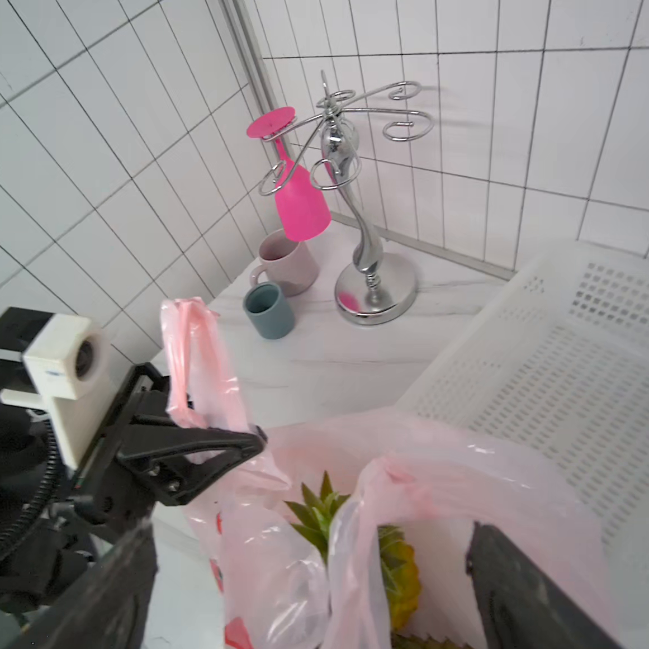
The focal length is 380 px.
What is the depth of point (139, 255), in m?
0.722
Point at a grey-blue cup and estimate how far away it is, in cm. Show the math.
Position in the image: (266, 306)
Opposite edges: (255, 287), (283, 337)
Apparent size = sqrt((283 - 255)^2 + (337 - 287)^2) = 57 px
Actual size ≈ 9.8 cm
Depth = focal length * actual size / apparent size = 380 * 9.8 / 57 = 65.3 cm
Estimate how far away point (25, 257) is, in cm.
59.2
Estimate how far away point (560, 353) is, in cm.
50.7
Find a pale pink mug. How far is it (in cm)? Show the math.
Position in the image: (292, 269)
Opposite edges: (258, 255), (317, 275)
Apparent size = sqrt((317 - 258)^2 + (275 - 255)^2) = 62 px
Actual size ≈ 12.0 cm
Depth = focal length * actual size / apparent size = 380 * 12.0 / 62 = 73.5 cm
